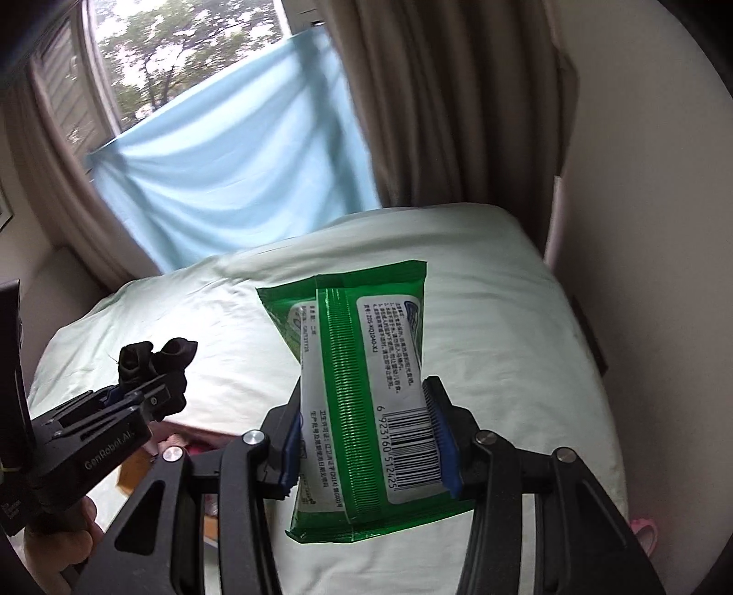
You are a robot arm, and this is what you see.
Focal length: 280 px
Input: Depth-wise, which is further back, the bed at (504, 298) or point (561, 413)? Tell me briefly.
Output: That would be the bed at (504, 298).
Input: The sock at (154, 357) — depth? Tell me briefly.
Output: Maybe 16.5 centimetres.
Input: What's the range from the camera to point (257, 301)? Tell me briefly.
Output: Maybe 66.9 centimetres.
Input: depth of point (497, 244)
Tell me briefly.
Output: Point (497, 244) sits about 57.9 centimetres away.
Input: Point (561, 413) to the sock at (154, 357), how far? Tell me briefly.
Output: Around 50.3 centimetres, point to point.
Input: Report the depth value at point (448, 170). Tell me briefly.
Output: The camera is 68.7 centimetres from point (448, 170).
